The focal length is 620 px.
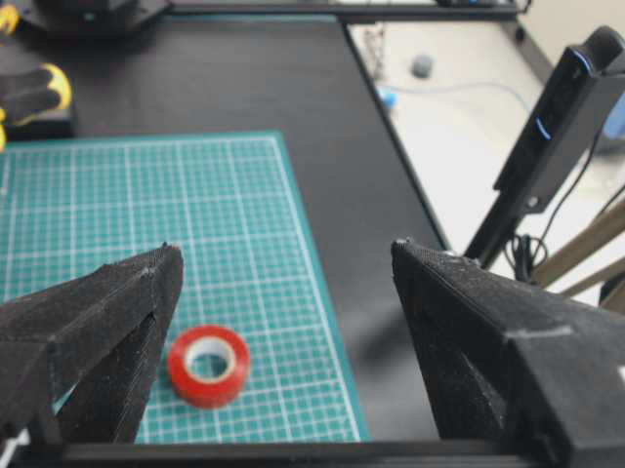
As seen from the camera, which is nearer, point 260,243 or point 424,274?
point 424,274

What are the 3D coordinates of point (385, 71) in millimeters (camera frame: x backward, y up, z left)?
(-2147, 549, -292)

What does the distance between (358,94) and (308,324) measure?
1.069ft

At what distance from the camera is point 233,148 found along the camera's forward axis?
2.078 feet

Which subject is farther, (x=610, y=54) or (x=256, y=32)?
(x=256, y=32)

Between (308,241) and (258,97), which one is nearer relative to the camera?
(308,241)

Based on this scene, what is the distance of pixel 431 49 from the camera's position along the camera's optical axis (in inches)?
89.93

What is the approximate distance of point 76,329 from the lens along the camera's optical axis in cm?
9.7

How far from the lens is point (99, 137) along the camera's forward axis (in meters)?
0.616

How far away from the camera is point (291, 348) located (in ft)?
1.620

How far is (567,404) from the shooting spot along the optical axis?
0.295ft

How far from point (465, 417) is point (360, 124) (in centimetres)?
58.8

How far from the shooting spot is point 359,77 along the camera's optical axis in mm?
746

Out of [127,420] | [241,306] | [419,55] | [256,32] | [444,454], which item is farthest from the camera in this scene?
[419,55]

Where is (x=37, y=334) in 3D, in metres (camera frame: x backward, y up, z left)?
(-0.094, -0.016, 0.040)

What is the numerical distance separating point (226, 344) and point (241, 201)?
166mm

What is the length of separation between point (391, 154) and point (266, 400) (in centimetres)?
31.7

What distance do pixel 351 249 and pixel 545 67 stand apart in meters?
2.123

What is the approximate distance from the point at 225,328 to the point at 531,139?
263 mm

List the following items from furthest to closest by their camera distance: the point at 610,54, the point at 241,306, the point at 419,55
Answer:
the point at 419,55 > the point at 241,306 > the point at 610,54

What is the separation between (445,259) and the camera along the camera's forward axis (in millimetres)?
143

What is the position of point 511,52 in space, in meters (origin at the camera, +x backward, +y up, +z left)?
(-2.396, 0.689, -0.814)

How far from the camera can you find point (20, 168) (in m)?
0.575
